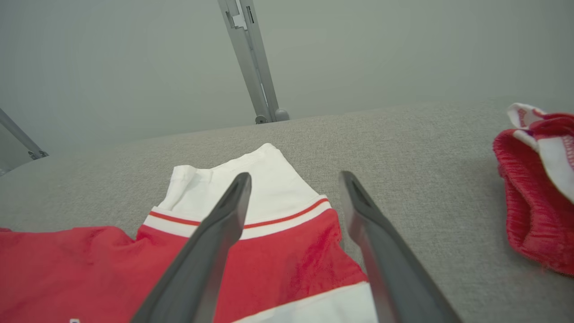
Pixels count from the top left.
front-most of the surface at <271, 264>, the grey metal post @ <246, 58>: The surface at <271, 264>.
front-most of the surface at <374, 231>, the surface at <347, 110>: The surface at <374, 231>.
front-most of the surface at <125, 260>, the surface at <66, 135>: The surface at <125, 260>.
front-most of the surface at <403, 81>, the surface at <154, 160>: The surface at <154, 160>.
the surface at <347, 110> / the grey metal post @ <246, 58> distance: 12 in.
